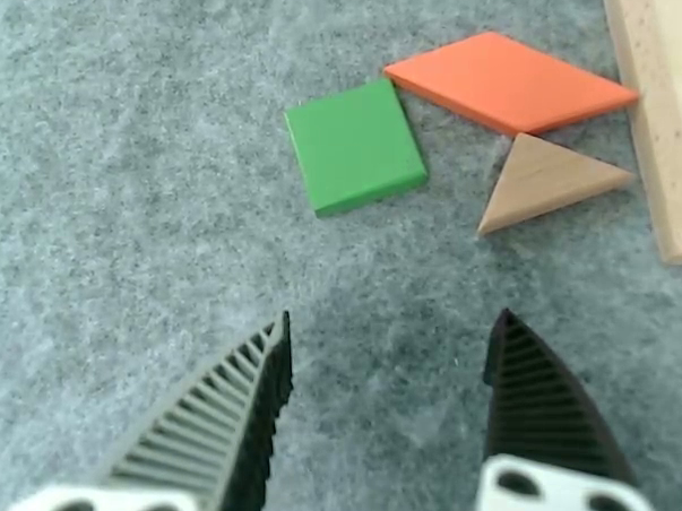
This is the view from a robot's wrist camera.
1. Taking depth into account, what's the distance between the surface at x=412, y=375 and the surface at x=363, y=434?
19 mm.
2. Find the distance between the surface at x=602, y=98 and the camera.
144 mm.
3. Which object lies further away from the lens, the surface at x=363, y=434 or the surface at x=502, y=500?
The surface at x=363, y=434.
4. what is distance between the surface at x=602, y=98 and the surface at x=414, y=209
60 mm.
